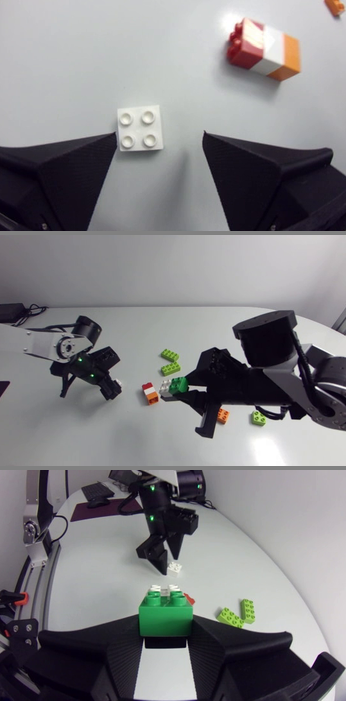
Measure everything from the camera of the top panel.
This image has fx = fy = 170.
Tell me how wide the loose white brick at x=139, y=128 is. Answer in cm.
3.1 centimeters

